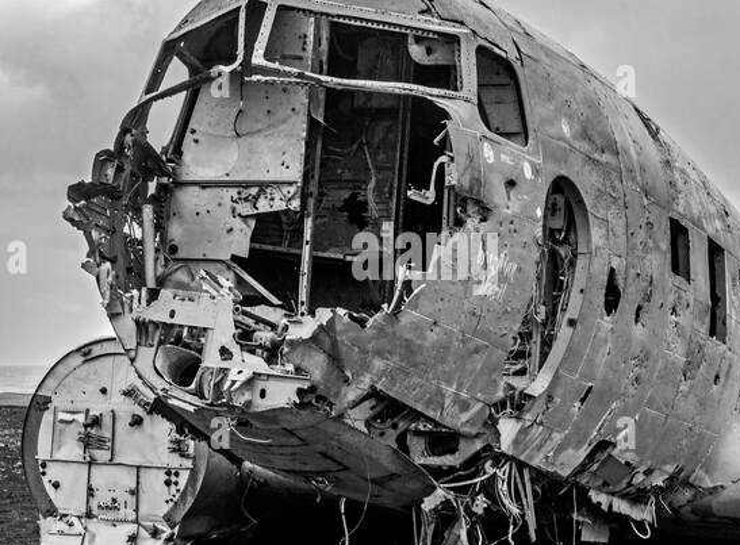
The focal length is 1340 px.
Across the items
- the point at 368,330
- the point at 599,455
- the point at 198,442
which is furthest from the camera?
the point at 198,442

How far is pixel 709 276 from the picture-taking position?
12279 millimetres

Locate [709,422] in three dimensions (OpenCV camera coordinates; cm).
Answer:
(301, 133, 1175)

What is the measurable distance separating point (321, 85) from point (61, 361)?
5559mm

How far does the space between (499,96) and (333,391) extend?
2.52 m

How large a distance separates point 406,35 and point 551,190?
4.86ft

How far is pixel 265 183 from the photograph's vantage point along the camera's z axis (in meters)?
9.32

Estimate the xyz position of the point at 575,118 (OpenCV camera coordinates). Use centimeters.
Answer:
(153, -114, 995)

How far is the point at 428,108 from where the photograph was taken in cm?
1006

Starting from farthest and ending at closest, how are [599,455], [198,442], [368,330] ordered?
1. [198,442]
2. [599,455]
3. [368,330]

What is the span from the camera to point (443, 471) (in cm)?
910

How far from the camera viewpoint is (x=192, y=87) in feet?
30.3

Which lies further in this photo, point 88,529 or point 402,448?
point 88,529

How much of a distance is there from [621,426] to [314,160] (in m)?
3.08

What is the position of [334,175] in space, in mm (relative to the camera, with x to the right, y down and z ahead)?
(-258, -722, 10028)

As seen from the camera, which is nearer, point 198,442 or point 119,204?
point 119,204

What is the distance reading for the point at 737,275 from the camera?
13.1 m

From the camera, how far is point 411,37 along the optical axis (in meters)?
9.30

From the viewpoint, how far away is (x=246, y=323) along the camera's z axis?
28.2 ft

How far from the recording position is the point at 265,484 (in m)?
12.9

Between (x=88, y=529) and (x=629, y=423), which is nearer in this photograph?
(x=629, y=423)

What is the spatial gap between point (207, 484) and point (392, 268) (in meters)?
3.97

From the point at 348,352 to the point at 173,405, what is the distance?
128cm
